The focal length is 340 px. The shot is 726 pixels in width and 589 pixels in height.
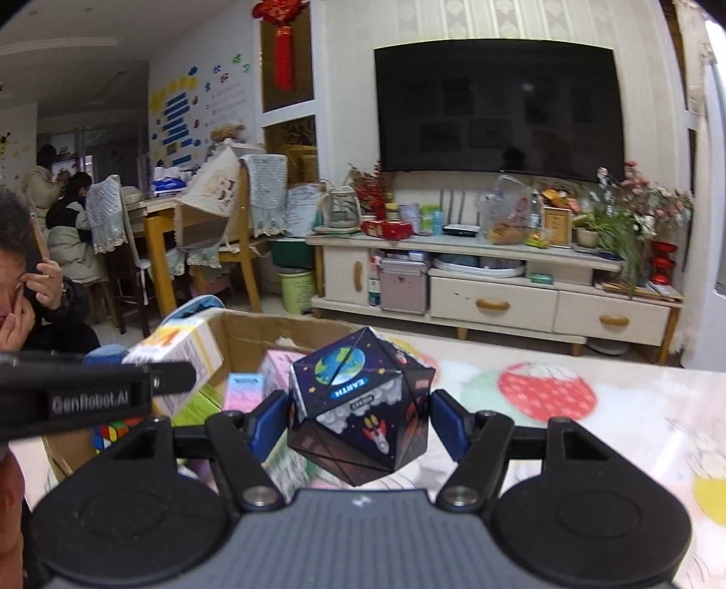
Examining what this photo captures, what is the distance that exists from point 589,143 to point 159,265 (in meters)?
2.061

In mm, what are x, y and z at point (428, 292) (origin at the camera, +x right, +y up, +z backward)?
(271, 105, -1391)

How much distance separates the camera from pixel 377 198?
5.019 feet

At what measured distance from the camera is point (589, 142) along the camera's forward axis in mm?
1049

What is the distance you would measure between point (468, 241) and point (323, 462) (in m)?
1.311

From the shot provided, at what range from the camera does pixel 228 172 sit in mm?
1386

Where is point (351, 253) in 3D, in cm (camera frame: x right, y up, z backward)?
(-5.0, 28.4, -147.3)

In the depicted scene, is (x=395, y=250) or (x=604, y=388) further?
(x=395, y=250)

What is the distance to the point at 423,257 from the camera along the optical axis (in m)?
1.334

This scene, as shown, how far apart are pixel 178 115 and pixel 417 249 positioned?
218.0cm

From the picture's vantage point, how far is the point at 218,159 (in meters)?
1.324

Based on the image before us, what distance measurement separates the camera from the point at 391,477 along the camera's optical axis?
0.285 meters

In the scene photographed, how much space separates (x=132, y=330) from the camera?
5.308ft

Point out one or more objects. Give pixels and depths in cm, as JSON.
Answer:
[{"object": "tablecloth", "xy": [589, 407], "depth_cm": 33.6}, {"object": "folding cube", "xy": [360, 405], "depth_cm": 11.6}]

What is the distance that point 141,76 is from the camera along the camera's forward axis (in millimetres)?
2135

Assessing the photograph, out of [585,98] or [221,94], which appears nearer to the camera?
[585,98]

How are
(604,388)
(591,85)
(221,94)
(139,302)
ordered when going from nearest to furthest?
1. (604,388)
2. (591,85)
3. (139,302)
4. (221,94)

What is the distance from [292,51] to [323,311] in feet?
4.954
